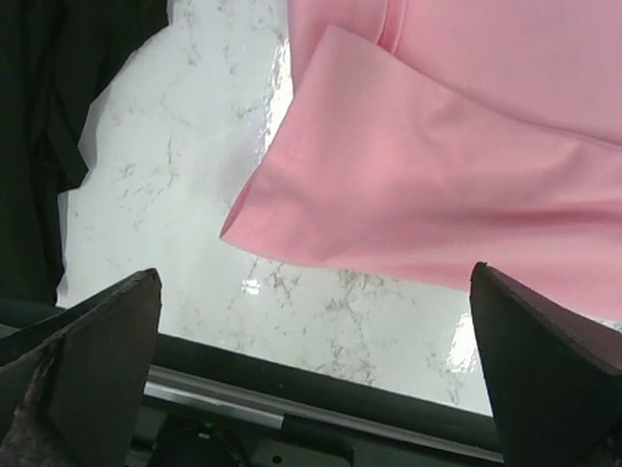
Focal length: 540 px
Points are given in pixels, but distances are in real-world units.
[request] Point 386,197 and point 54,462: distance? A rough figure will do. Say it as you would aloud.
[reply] nine inches
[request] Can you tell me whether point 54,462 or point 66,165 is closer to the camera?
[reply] point 54,462
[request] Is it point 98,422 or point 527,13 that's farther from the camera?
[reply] point 527,13
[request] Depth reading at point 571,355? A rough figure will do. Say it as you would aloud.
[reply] four inches
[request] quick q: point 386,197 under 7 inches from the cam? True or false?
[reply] false
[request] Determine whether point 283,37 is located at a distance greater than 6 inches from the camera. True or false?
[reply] true
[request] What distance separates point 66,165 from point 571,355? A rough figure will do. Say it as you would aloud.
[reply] eleven inches
